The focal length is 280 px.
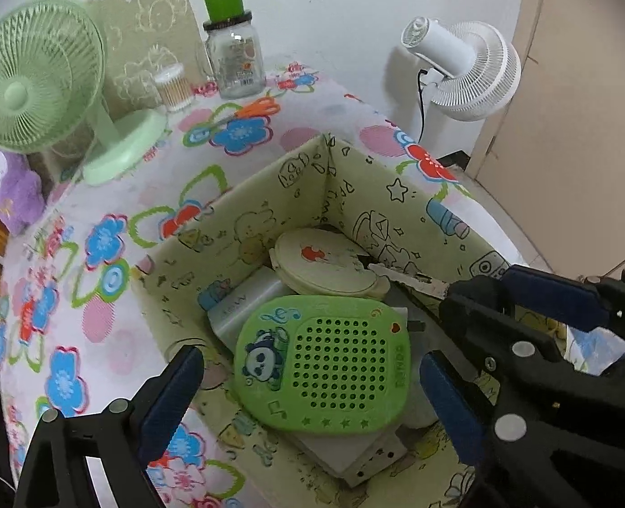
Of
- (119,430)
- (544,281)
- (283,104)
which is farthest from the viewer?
(283,104)

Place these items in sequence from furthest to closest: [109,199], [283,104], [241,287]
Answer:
1. [283,104]
2. [109,199]
3. [241,287]

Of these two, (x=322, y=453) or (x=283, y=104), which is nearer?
(x=322, y=453)

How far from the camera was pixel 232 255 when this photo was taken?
0.18 metres

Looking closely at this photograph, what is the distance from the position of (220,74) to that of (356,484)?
0.51 meters

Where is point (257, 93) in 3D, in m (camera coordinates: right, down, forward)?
(-0.088, -0.263, 0.392)

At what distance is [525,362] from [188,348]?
117 millimetres

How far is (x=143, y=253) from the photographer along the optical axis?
258mm

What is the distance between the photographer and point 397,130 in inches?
12.84

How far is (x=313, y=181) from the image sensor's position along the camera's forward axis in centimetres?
18.7

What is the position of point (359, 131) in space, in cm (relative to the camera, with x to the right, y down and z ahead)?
(5.9, -15.5, 32.5)

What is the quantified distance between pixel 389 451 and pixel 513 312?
0.12 meters

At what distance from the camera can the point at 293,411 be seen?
0.12 metres

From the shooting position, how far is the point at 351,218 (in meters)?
0.20

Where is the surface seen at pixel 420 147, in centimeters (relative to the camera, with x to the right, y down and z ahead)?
(13.3, -13.3, 30.9)

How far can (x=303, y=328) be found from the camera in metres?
0.14

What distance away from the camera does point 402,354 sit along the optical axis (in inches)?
5.24

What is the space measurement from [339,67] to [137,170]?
1.716 ft

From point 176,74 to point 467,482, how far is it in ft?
1.83

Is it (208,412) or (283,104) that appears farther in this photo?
(283,104)

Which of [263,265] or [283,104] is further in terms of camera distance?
[283,104]

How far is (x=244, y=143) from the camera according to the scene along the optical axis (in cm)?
32.7

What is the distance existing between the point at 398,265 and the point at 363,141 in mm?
194
